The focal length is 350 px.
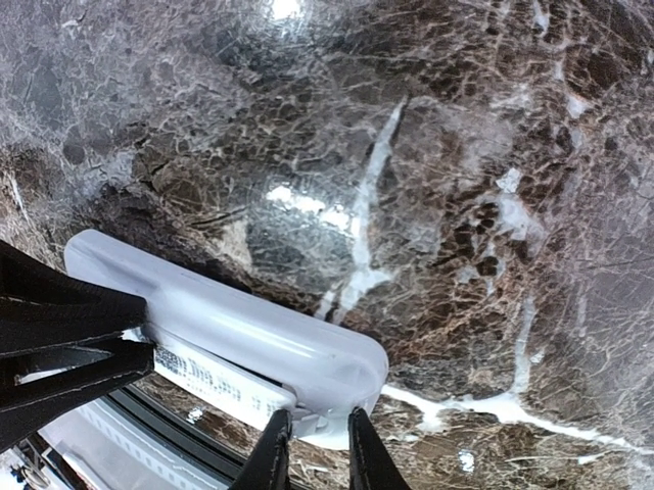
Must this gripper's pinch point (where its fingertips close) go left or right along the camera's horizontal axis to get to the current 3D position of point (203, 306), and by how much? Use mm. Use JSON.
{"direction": "left", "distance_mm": 35}

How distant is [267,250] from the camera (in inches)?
4.05

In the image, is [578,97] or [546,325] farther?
[546,325]

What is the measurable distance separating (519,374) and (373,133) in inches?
3.29

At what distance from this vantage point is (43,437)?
44.5 cm

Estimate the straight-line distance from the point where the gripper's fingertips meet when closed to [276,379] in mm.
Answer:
18

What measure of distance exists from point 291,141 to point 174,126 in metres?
0.039

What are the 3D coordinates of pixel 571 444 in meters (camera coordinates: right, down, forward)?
(0.098, 0.076, 0.095)

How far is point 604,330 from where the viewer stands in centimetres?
7.6

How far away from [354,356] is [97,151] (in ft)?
0.380

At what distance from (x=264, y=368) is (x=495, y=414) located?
0.262 ft

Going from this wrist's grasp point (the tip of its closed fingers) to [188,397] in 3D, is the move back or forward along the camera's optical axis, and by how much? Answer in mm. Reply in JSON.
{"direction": "forward", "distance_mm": 62}

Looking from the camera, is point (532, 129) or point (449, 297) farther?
point (449, 297)

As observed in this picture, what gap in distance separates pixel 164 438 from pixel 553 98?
0.860 feet

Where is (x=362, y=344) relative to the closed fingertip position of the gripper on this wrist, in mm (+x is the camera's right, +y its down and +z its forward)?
(12, -24, 1)

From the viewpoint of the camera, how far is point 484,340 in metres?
0.091

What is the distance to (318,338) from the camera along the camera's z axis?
0.309 ft

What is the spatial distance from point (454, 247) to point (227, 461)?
178 millimetres

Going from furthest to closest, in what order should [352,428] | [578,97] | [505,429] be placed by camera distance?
[505,429], [352,428], [578,97]

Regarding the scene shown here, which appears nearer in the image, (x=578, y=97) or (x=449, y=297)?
(x=578, y=97)

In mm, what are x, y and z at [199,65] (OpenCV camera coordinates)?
(-33, -51, 86)

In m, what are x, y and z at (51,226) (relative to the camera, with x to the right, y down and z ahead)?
(-0.135, -0.010, 0.143)

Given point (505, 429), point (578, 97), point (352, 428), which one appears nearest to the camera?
point (578, 97)

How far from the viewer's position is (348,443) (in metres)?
0.072

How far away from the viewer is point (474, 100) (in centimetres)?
6.8

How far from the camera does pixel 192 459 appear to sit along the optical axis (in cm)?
19.1

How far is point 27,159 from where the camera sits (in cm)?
13.2
